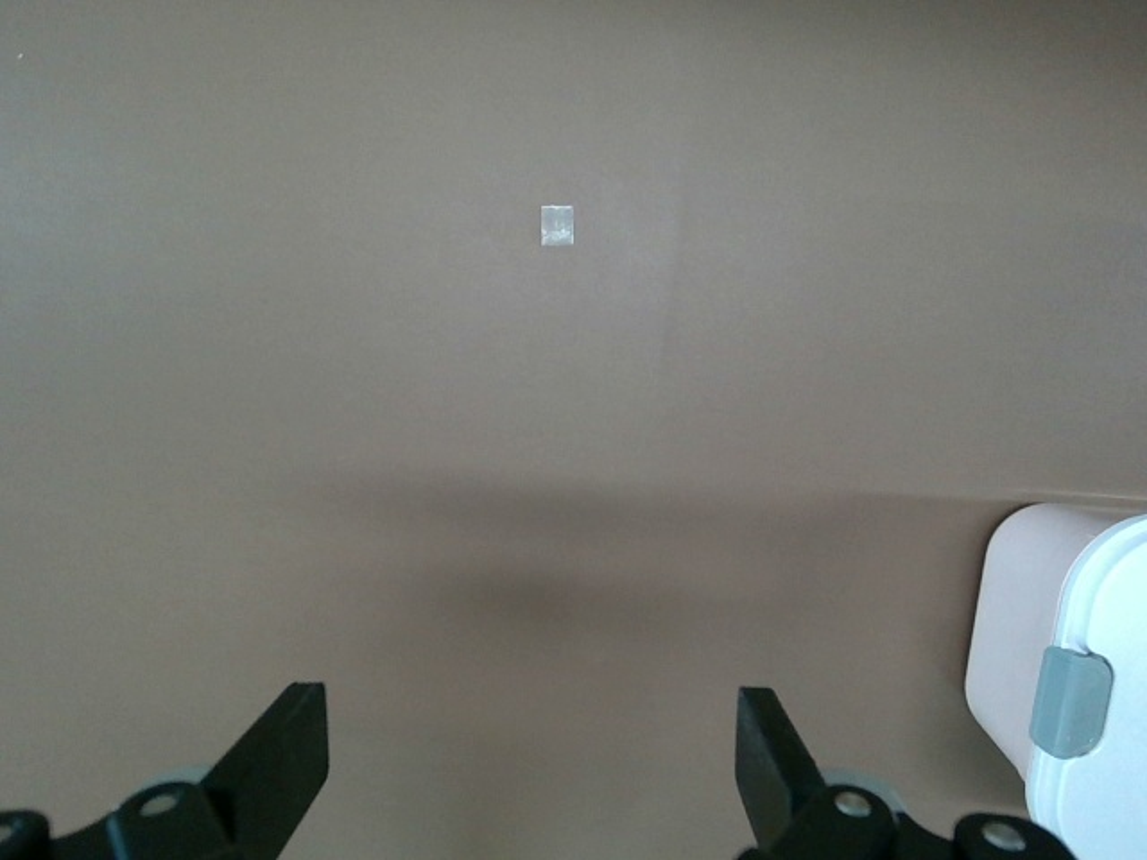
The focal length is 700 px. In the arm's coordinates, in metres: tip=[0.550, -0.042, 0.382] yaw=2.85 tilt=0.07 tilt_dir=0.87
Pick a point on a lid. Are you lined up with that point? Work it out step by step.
Lid: at (1088, 715)
Going straight down, the gripper lands at: (579, 447)
Offset right in the picture ≈ 0.303 m
Offset up in the picture ≈ -0.142 m
Picture right, in the arm's axes = (cos(yaw), sin(yaw)) = (cos(2.85), sin(2.85)) = (-0.958, 0.287)
Picture up, in the arm's axes = (-sin(yaw), cos(yaw)) = (-0.287, -0.958)
Move = offset right × picture right + offset up × picture up = 0.303 × (-0.958, 0.287) + (-0.142) × (-0.287, -0.958) = (-0.250, 0.223) m
New position = tip + move = (0.550, -0.042) + (-0.250, 0.223) = (0.300, 0.181) m
Length of the move = √((-0.250)² + 0.223²) = 0.335 m
Lined up (within 0.02 m)? 0.335 ≥ 0.02, so no
